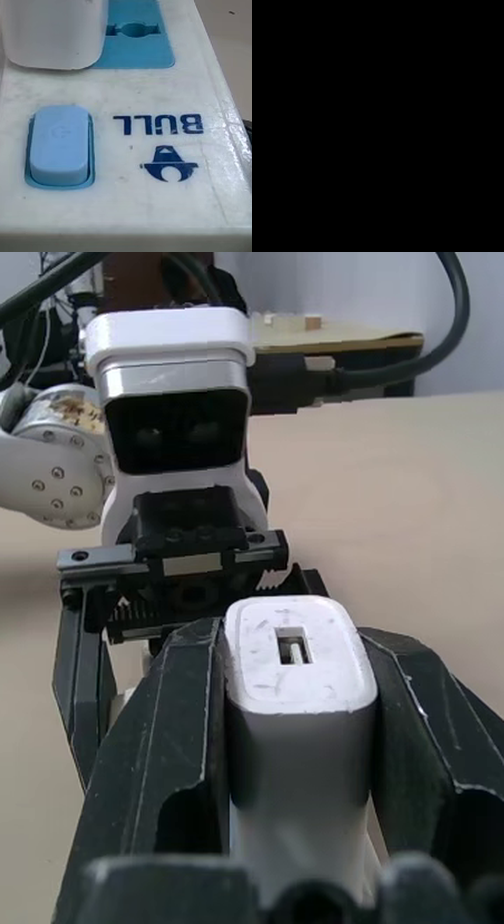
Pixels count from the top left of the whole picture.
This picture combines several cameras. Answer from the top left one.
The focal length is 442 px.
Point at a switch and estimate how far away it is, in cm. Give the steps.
Location: (61, 146)
Edges: (28, 145), (91, 145)
Apparent span = 91 - 28 = 63 px
Physical span ≈ 1.2 cm
Depth = focal length × physical span / apparent span = 442 × 1.2 / 63 = 8.4 cm
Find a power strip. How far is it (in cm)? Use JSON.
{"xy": [122, 169], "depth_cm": 8.2}
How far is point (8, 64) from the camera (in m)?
0.10
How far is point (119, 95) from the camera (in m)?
0.10
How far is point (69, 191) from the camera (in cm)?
7.9
